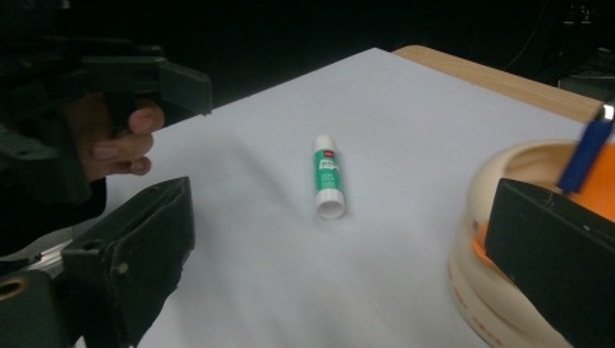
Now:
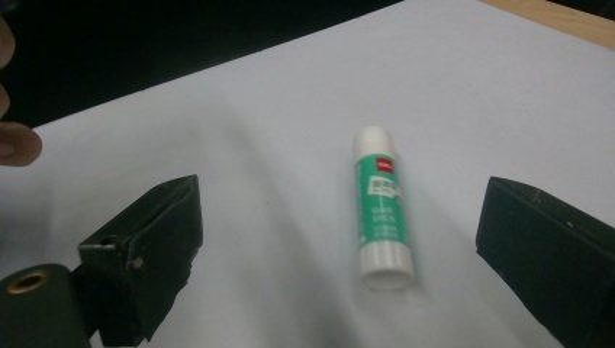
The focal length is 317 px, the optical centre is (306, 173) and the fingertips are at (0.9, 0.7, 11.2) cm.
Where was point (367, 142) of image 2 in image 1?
[319, 143]
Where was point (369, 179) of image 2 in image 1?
[320, 161]
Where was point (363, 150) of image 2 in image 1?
[317, 148]
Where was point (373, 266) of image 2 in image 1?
[321, 201]
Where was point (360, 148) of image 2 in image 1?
[315, 147]
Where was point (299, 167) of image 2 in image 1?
[279, 164]
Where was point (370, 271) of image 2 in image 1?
[320, 203]
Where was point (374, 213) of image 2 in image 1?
[322, 177]
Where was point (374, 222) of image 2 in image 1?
[322, 181]
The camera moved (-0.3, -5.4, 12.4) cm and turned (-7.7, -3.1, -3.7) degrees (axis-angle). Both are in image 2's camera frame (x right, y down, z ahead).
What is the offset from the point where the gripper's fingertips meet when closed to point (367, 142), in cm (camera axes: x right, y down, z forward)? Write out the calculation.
Same point in image 1: (319, 143)
Lens distortion: small
Corrected for the turn = (319, 143) rotated by (7.7, 3.1, 3.7) degrees = (340, 101)
Parallax in y = 101 - 142 = -41 px
Pixels from centre = 101 - 173 = -72 px
Depth = (focal length · move down - pixels from centre · move ahead) / parallax = (317 · (-5.4) - (-72) · 12.4) / (-41) = (-1711.8 - (-892.8)) / (-41) = -819 / (-41) = 20.0 cm
Right of the camera = (x - centre x) · depth / focal length = (367 - 306) · 20.0 / 317 = 3.8 cm
Down from the camera = (y - centre y) · depth / focal length = (142 - 173) · 20.0 / 317 = -2.0 cm
From the fingertips = (right, down, depth) - fingertips = (3.8, -2.0, 20.0) - (0.9, 0.7, 11.2) = (2.9, -2.7, 8.8) cm
Between the fingers? no
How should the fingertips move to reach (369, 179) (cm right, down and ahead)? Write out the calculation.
Same point in image 1: (320, 161)
Lens distortion: small
Corrected for the turn = (320, 161) rotated by (7.7, 3.1, 3.7) degrees = (340, 119)
Parallax in y = 119 - 179 = -60 px
Pixels from centre = 119 - 173 = -54 px
Depth = (focal length · move down - pixels from centre · move ahead) / parallax = (317 · (-5.4) - (-54) · 12.4) / (-60) = (-1711.8 - (-669.6)) / (-60) = -1042.2 / (-60) = 17.4 cm
Right of the camera = (x - centre x) · depth / focal length = (369 - 306) · 17.4 / 317 = 3.5 cm
Down from the camera = (y - centre y) · depth / focal length = (179 - 173) · 17.4 / 317 = 0.3 cm
From the fingertips = (right, down, depth) - fingertips = (3.5, 0.3, 17.4) - (0.9, 0.7, 11.2) = (2.6, -0.4, 6.2) cm
Between the fingers? no
